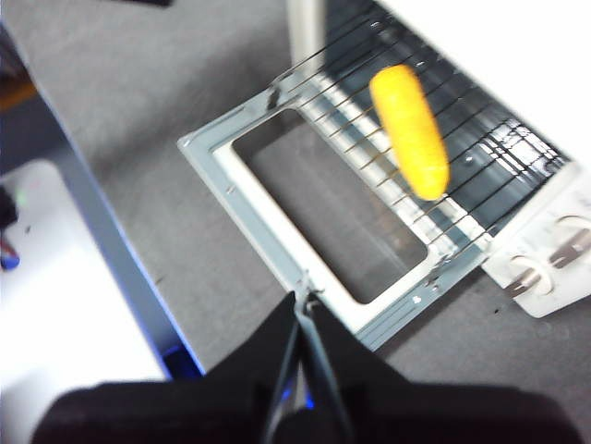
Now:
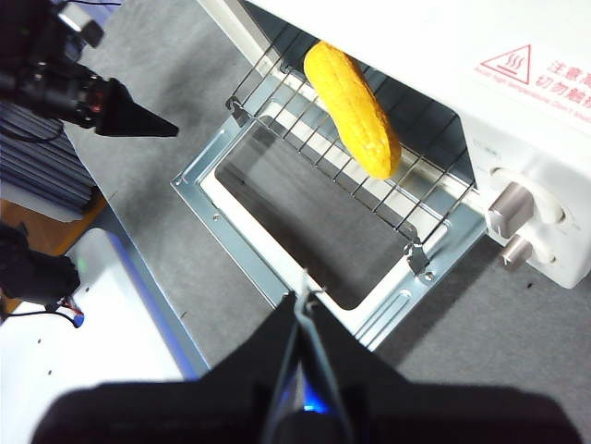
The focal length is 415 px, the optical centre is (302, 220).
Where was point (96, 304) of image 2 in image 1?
[38, 249]
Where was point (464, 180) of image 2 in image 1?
[472, 218]
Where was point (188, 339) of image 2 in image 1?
[161, 306]
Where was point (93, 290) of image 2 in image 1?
[36, 233]
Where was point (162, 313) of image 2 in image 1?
[126, 273]
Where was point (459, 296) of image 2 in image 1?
[441, 310]
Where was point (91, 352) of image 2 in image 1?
[25, 301]
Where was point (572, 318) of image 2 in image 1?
[524, 342]
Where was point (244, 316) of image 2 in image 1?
[233, 293]
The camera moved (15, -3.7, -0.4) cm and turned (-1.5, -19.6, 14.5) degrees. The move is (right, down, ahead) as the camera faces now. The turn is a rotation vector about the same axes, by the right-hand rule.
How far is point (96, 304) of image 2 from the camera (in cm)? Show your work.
Same point in image 1: (38, 249)
Lens distortion: small
Corrected for the turn = (38, 249) rotated by (1.5, 19.6, -14.5) degrees = (218, 275)
Shift in x = 218 - 96 = 122 px
Pixels from centre = 218 - 302 = -84 px
Depth = (focal length * move right - pixels from centre * move ahead) / shift = (415 * 15 - (-84) * (-0.4)) / 122 = (6225 - 33.6) / 122 = 6191.4 / 122 = 50.7 cm
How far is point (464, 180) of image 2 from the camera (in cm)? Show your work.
Same point in image 1: (472, 218)
Lens distortion: small
Corrected for the turn = (472, 218) rotated by (1.5, 19.6, -14.5) degrees = (663, 132)
Shift in x = 663 - 464 = 199 px
Pixels from centre = 663 - 302 = 361 px
Depth = (focal length * move right - pixels from centre * move ahead) / shift = (415 * 15 - 361 * (-0.4)) / 199 = (6225 - (-144.4)) / 199 = 6369.4 / 199 = 32.0 cm
